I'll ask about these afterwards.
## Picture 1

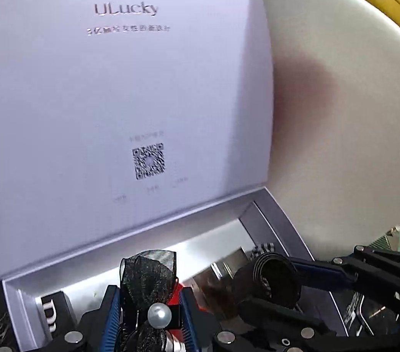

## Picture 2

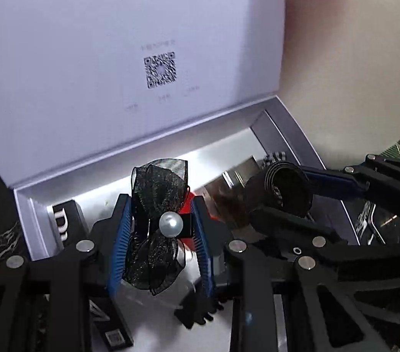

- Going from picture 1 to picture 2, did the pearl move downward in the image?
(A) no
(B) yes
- (A)
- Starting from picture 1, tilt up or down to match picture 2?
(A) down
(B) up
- (A)
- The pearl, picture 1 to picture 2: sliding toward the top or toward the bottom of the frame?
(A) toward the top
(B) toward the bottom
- (A)
